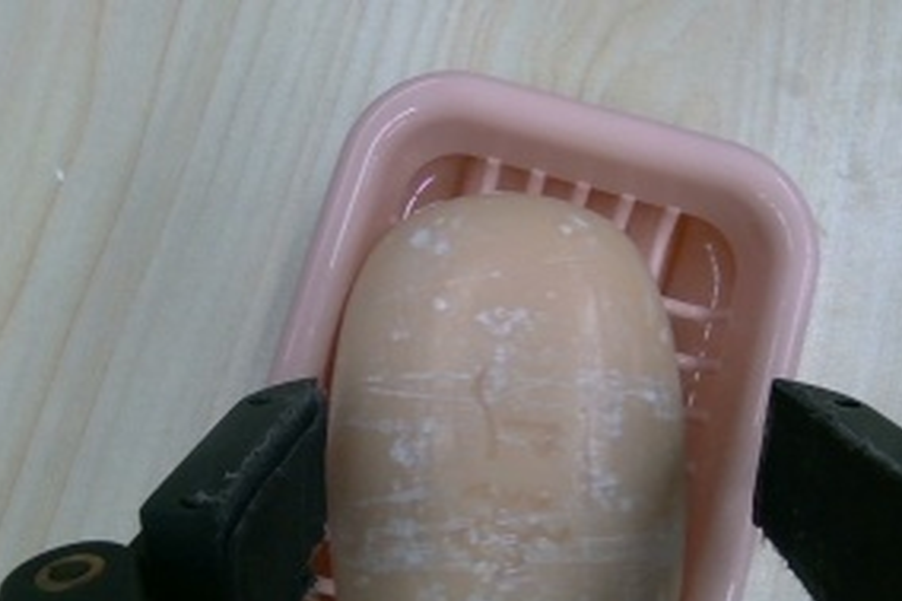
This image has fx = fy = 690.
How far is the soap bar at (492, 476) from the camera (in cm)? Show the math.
True span: about 5.3 cm
Edges: (328, 476), (681, 476)
Apparent span = 681 - 328 = 353 px
Distance = focal length * true span / apparent span = 690 * 5.3 / 353 = 10.4 cm
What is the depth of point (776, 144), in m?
0.151
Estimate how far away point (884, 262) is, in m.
0.149
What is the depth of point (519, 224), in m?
0.108
